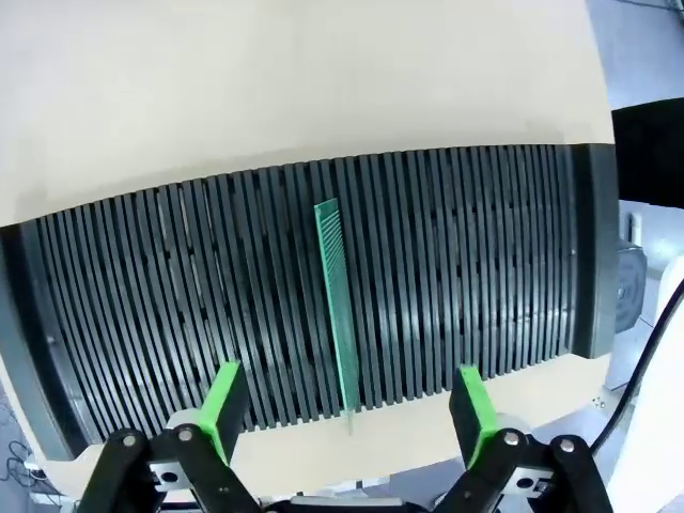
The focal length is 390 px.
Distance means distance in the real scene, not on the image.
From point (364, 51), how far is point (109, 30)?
191 millimetres

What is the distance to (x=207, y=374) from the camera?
0.243 metres

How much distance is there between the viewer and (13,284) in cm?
18.8

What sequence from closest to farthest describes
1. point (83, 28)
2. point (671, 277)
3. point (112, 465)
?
1. point (112, 465)
2. point (83, 28)
3. point (671, 277)

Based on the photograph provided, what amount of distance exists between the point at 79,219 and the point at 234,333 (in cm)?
13.0

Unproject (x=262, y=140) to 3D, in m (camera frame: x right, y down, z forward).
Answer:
(-0.052, -0.084, 0.242)

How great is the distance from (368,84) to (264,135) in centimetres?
8.0

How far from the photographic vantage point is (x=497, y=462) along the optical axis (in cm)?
8.2

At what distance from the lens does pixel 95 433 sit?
233 mm

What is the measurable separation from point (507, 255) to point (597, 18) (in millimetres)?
1737

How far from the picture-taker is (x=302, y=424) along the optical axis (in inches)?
11.05

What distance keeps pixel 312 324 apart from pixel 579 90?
1.016 ft

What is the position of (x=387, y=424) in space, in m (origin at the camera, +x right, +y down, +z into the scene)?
(0.038, 0.130, 0.296)

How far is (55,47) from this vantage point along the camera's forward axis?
0.196 m

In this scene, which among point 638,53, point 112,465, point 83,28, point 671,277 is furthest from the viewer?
point 638,53

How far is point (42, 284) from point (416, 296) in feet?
0.873

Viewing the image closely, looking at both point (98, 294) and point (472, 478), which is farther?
point (98, 294)

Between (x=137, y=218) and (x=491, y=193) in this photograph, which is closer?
(x=137, y=218)

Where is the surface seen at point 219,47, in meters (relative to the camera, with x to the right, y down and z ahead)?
(-0.083, -0.151, 0.224)

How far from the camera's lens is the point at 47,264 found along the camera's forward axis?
8.26 inches

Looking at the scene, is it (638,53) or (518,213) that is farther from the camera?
(638,53)

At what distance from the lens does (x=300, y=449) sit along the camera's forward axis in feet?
0.936

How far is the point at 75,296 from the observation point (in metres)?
0.216
